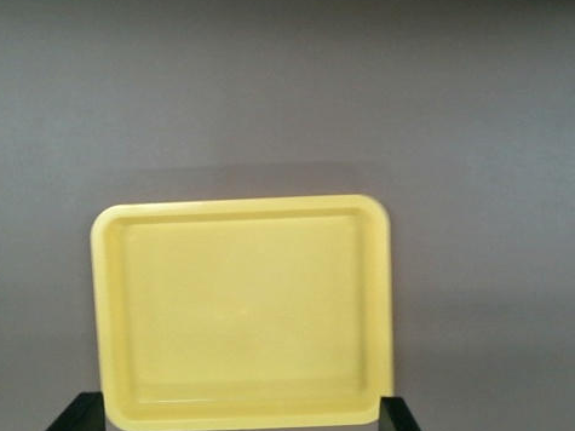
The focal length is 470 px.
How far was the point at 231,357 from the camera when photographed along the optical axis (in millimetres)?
553

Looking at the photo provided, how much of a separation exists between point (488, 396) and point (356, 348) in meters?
0.171

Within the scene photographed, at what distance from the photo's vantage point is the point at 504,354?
55.7 cm

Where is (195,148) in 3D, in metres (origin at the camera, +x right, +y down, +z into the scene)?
(-0.107, -0.078, 0.549)

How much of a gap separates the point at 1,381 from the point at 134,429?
0.587ft

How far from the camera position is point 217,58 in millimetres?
548

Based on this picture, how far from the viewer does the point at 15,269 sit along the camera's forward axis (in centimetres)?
55.0

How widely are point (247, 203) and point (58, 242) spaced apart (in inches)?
9.25

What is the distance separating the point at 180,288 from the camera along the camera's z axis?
550 mm

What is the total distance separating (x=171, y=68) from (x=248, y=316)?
30.4 centimetres

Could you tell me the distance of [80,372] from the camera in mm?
552

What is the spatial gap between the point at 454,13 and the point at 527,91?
0.404 ft

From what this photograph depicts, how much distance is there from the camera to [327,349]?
0.554 metres

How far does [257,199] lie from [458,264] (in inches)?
9.82

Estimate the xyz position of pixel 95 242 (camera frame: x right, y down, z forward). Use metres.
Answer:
(-0.215, 0.031, 0.518)

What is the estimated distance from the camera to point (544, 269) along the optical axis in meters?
0.556

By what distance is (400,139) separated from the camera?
551 millimetres

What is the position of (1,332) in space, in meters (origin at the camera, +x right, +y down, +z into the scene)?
(-0.346, 0.141, 0.551)
